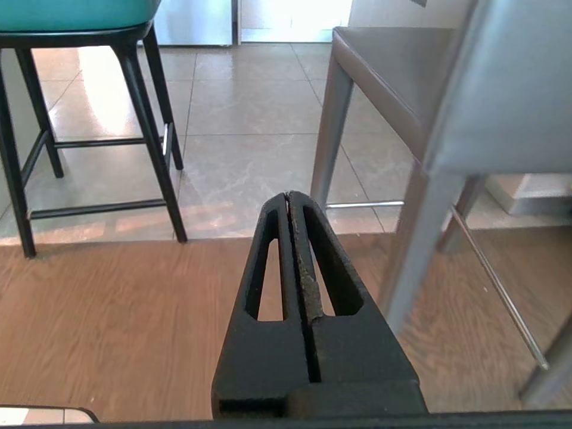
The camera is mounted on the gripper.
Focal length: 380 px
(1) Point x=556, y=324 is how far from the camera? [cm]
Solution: 95.1 cm
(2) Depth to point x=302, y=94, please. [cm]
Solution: 194.2 cm
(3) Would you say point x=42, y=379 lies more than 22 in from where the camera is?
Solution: Yes
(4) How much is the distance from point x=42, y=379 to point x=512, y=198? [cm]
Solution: 134.4 cm
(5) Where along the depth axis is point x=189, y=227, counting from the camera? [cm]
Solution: 111.1 cm
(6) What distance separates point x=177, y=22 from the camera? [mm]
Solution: 2309 mm
